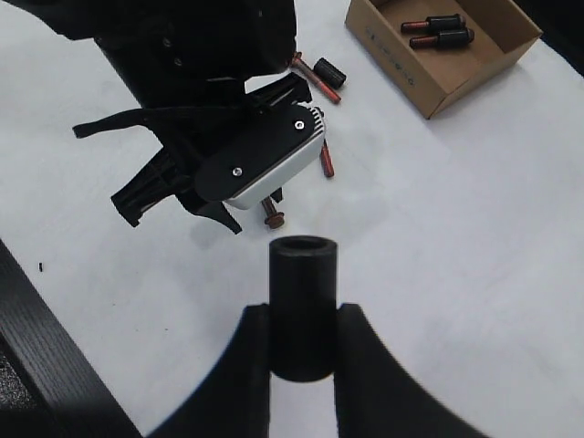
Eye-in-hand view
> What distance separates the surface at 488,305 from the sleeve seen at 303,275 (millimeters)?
377
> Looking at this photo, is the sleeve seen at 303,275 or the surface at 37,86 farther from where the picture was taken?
surface at 37,86
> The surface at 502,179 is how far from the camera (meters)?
0.477
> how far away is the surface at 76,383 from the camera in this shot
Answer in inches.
14.2
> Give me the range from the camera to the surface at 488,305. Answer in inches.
16.9
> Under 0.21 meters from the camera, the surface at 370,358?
Yes.
